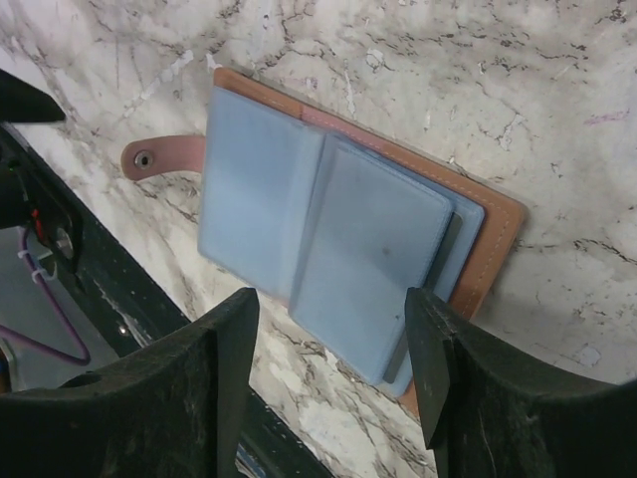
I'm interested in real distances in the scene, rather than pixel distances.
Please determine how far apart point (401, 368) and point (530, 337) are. 2.2 inches
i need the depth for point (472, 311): 6.2 inches
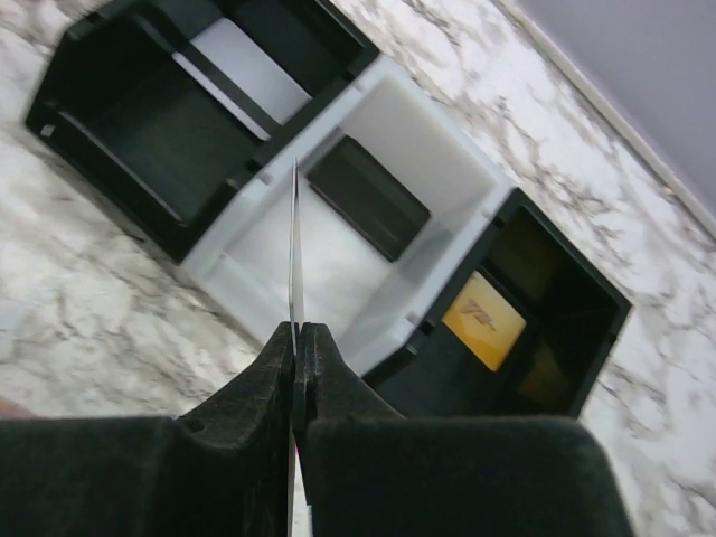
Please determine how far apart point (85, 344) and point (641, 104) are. 21.7 inches
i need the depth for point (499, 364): 15.0 inches
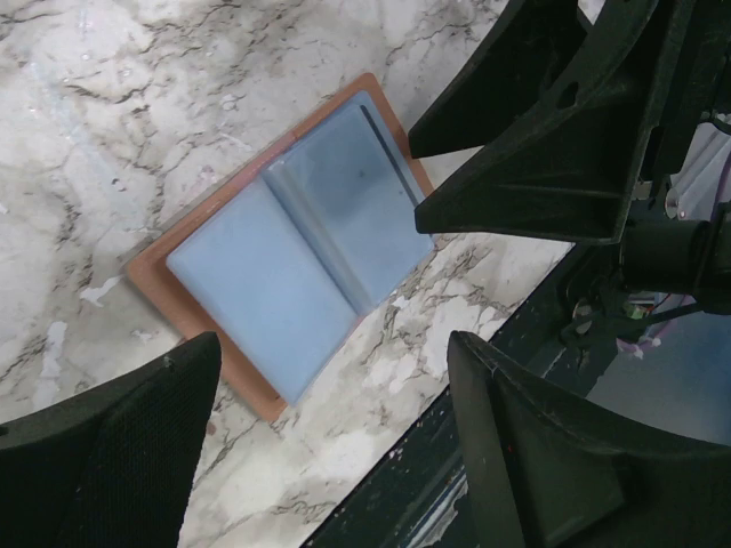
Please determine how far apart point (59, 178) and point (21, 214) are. 0.7 inches
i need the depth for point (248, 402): 9.4 inches
